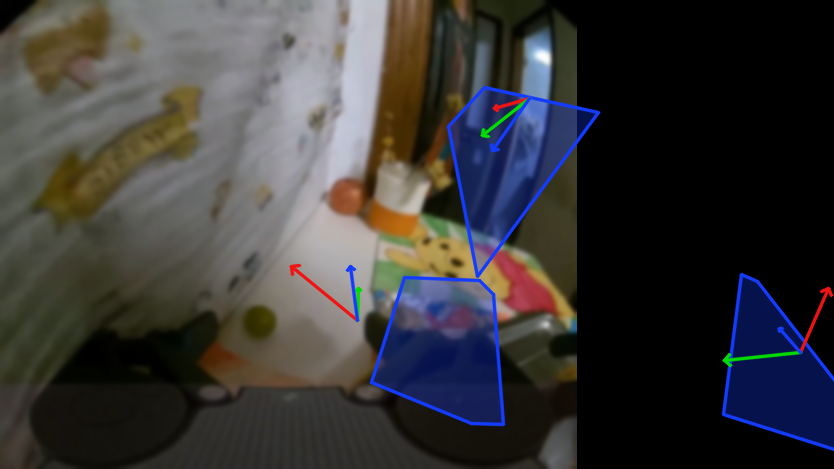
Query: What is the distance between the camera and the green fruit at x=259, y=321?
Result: 8.2 in
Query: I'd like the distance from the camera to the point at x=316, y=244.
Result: 13.7 in
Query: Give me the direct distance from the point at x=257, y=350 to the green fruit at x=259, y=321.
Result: 0.9 in
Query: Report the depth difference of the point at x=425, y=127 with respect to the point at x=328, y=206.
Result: 6.0 in
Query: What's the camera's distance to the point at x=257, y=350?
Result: 7.9 in
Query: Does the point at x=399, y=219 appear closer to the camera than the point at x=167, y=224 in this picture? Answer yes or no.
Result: no
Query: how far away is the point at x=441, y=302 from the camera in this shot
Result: 10.2 in
